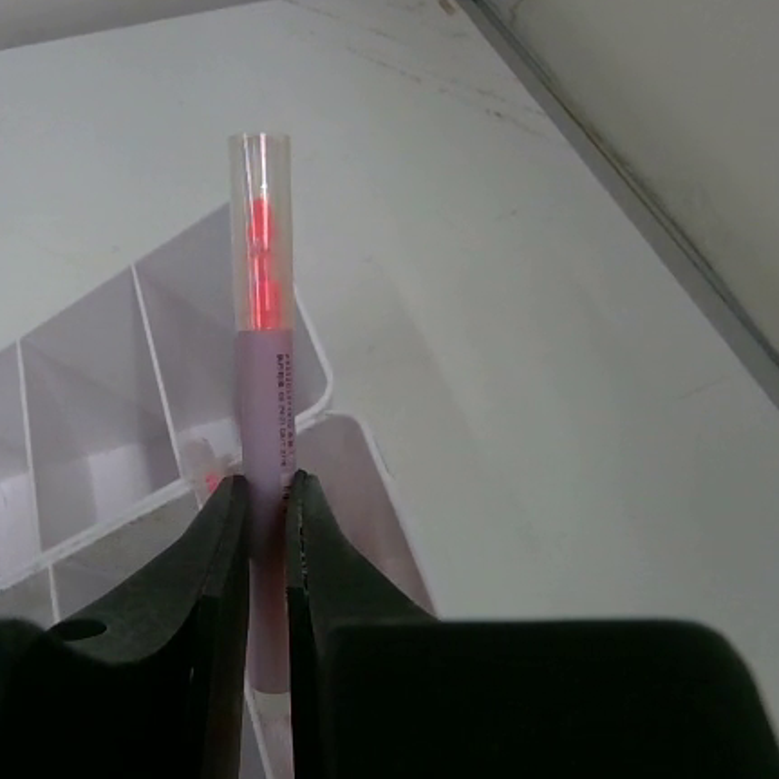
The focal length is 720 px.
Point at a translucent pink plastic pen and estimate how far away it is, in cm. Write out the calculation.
Position in the image: (262, 205)
Edges: (238, 414), (291, 413)
Size in the image = sqrt((291 - 238)^2 + (414 - 413)^2) = 53 px
Real size: about 1.0 cm
Depth = focal length * real size / size in the image = 720 * 1.0 / 53 = 13.6 cm
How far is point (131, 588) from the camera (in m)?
0.089
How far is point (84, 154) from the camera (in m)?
0.474
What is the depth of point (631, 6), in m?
0.422
